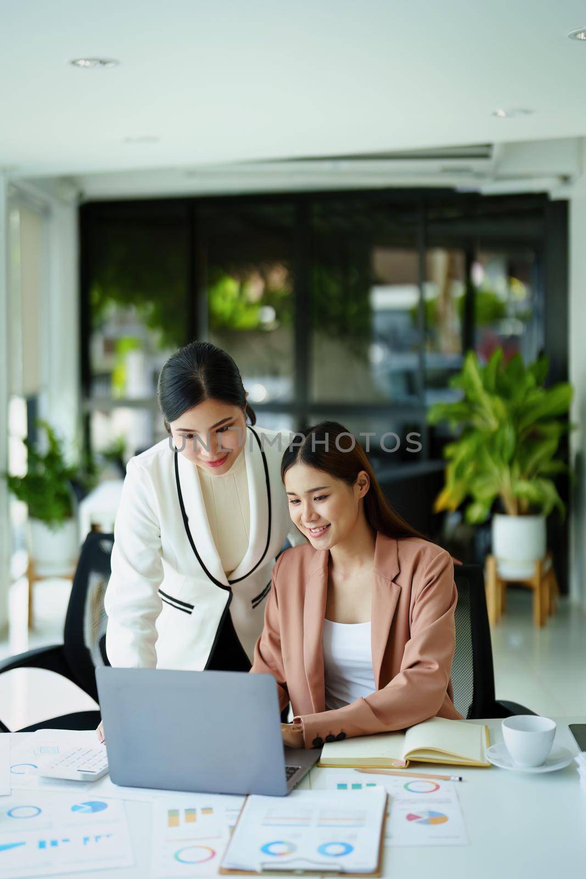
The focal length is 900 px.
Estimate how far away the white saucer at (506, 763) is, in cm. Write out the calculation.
Opposite edges: (486, 753), (574, 760)
Actual span across the line of sight ≈ 16.6 cm
Span in pixels = √((574 − 486)² + (760 − 753)²) = 88 px
Distance = focal length × actual span ÷ span in pixels = 900 × 16.6 ÷ 88 = 169.8 cm
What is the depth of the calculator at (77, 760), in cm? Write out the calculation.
Opposite edges: (39, 775), (108, 759)
Actual span across the line of sight ≈ 13.5 cm
Span in pixels = √((108 − 39)² + (775 − 759)²) = 71 px
Distance = focal length × actual span ÷ span in pixels = 900 × 13.5 ÷ 71 = 171.1 cm
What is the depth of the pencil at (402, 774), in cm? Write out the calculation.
Opposite edges: (357, 769), (462, 778)
Actual span across the line of sight ≈ 19.6 cm
Span in pixels = √((462 − 357)² + (778 − 769)²) = 105 px
Distance = focal length × actual span ÷ span in pixels = 900 × 19.6 ÷ 105 = 168.0 cm
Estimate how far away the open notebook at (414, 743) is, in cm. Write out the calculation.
Opposite edges: (323, 746), (489, 744)
Actual span across the line of sight ≈ 32.3 cm
Span in pixels = √((489 − 323)² + (746 − 744)²) = 166 px
Distance = focal length × actual span ÷ span in pixels = 900 × 32.3 ÷ 166 = 175.1 cm
